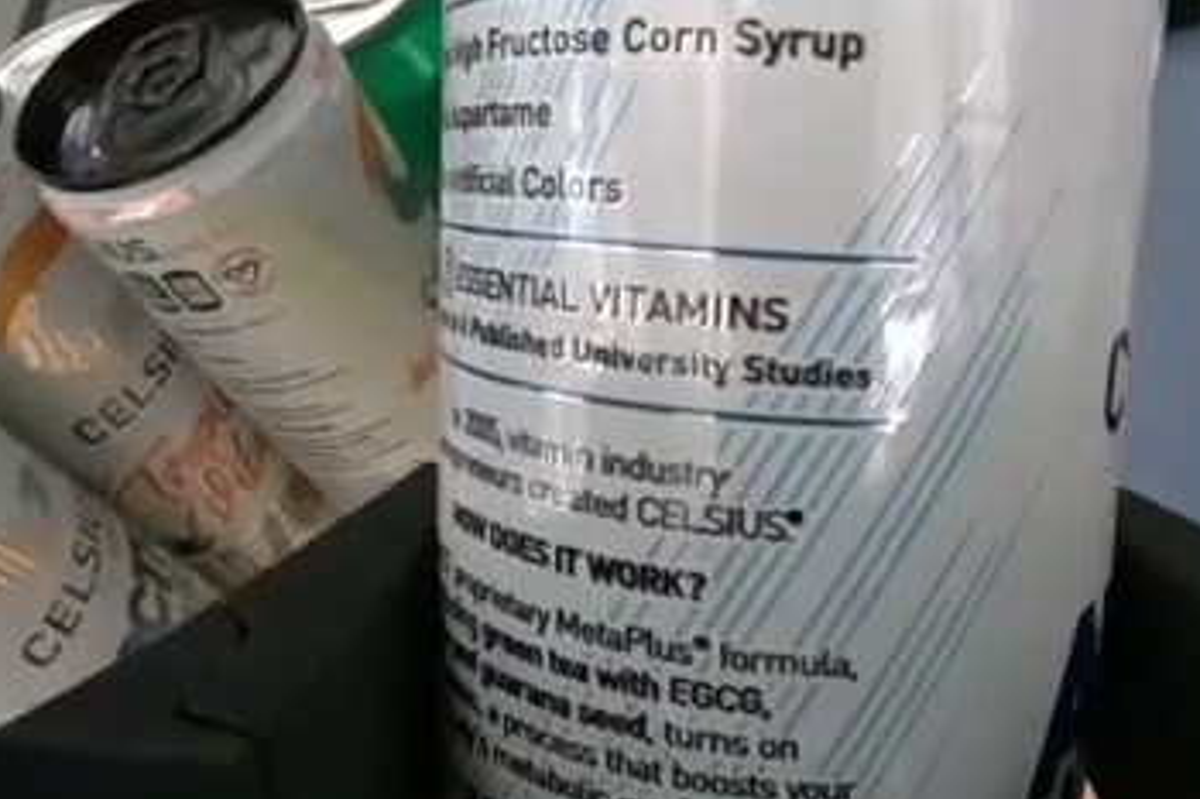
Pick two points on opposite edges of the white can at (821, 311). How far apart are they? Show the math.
Physical size ~ 5.0 cm
Edges: (442, 308), (1124, 314)
Size in pixels = sqrt((1124 - 442)**2 + (314 - 308)**2) = 682 px
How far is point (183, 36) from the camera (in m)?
0.201
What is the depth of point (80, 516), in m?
0.202
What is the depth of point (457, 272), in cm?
8.3
